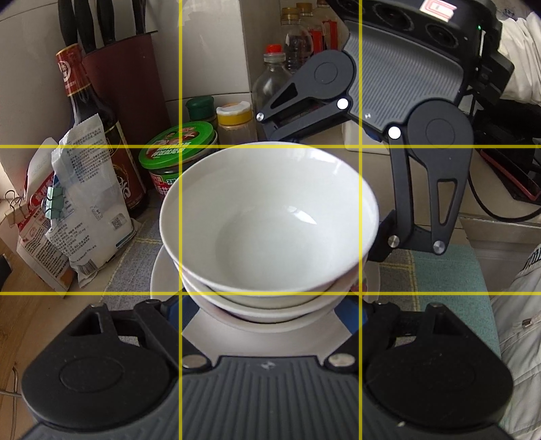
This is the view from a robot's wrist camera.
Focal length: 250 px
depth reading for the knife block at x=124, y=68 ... 23.5 centimetres
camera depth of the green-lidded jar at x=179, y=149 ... 26.7 centimetres
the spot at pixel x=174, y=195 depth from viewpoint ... 12.4 centimetres
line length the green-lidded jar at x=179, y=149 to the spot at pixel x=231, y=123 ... 7.8 centimetres
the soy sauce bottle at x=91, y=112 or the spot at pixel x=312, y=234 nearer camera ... The spot at pixel x=312, y=234
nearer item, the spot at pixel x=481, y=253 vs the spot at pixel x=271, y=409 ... The spot at pixel x=271, y=409
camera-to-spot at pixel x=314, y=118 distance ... 15.2 centimetres
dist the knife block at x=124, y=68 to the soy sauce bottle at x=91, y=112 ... 7.9 centimetres
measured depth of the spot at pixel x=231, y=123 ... 30.2 centimetres
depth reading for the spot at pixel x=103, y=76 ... 21.8 centimetres
